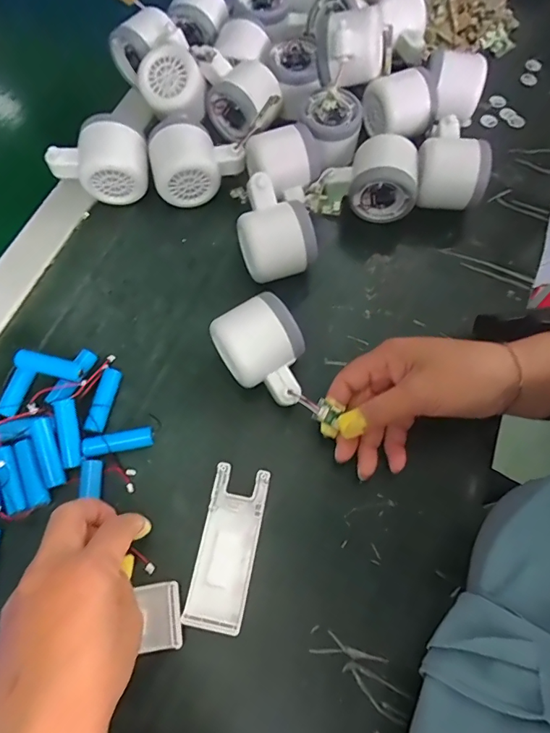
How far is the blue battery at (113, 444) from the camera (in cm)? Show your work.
Endpoints: (81, 449), (153, 435)
Actual size ≈ 5.5 cm
Size in the image = sqrt((153 - 81)^2 + (449 - 435)^2) = 73 px
Focal length ≈ 450 px
Depth = focal length * actual size / size in the image = 450 * 5.5 / 73 = 33.9 cm
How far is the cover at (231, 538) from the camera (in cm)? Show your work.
Endpoints: (259, 470), (223, 634)
Actual size ≈ 11.8 cm
Size in the image = sqrt((259 - 223)^2 + (634 - 470)^2) = 168 px
Depth = focal length * actual size / size in the image = 450 * 11.8 / 168 = 31.6 cm
